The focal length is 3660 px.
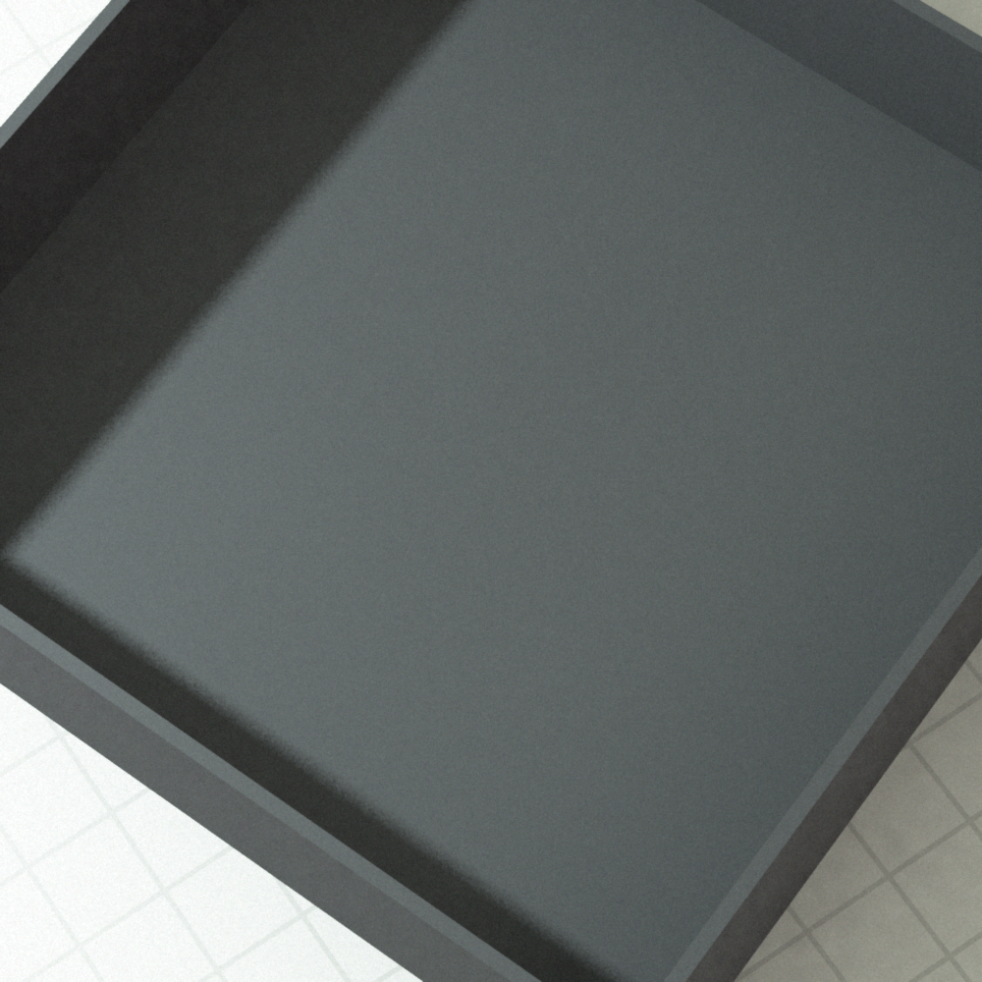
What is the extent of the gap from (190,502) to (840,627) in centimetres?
13.5

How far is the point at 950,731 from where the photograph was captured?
728 millimetres

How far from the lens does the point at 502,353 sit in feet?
2.500

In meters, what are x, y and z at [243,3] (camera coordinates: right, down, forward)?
(-0.054, -0.106, 0.795)

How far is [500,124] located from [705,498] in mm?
97

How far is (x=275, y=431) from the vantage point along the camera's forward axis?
2.484 ft

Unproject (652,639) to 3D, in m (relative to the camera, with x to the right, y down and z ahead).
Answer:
(0.032, 0.030, 0.735)

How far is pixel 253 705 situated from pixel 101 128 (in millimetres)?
129

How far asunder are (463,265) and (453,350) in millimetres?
20

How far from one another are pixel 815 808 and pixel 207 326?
0.177 meters

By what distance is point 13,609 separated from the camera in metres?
0.744

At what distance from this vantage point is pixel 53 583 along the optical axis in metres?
0.746

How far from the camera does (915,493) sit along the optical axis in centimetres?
74.5

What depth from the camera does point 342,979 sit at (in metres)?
0.713

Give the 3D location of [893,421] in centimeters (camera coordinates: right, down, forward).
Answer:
(8.3, -1.4, 75.2)

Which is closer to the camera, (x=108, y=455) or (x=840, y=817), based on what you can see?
(x=840, y=817)

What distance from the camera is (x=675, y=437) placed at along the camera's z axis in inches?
29.63

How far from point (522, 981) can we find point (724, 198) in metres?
0.193

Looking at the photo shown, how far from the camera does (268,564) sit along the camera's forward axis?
74.5 centimetres
